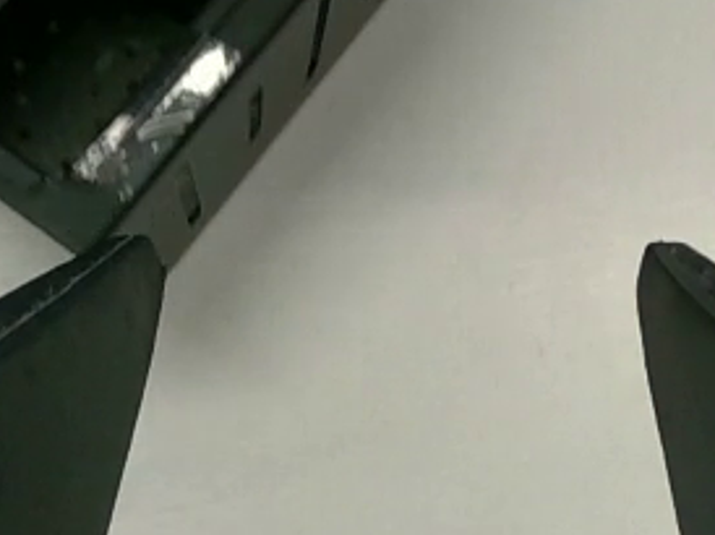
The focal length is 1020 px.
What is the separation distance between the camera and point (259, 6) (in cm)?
24.7

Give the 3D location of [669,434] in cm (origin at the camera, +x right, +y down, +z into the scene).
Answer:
(4.1, 2.2, 13.3)

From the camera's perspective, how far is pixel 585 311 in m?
0.377

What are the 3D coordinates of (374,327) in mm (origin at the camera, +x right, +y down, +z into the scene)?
(7, 21, 369)

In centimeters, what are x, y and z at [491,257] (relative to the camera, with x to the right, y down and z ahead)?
(5.0, -0.4, 37.6)

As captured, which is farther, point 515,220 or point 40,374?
point 515,220

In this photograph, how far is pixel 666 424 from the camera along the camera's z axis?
0.440 ft

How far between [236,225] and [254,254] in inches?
0.48

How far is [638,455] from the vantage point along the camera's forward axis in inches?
14.64

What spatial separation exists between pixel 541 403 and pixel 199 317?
0.125 m

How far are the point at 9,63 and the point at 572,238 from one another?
208 mm

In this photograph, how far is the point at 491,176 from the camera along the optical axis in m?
0.380

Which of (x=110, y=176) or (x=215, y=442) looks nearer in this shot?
(x=110, y=176)

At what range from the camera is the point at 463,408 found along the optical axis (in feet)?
1.208

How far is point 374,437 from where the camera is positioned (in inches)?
14.34

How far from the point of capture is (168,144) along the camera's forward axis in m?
0.241

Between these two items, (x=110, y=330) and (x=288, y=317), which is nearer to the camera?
(x=110, y=330)

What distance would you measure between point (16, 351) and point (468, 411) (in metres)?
0.276

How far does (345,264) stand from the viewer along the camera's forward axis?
0.371 m

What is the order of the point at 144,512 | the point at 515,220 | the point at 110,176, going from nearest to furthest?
the point at 110,176 → the point at 144,512 → the point at 515,220

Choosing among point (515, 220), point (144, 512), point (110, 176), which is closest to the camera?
point (110, 176)

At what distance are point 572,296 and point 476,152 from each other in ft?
0.211

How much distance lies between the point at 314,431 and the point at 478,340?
66 mm
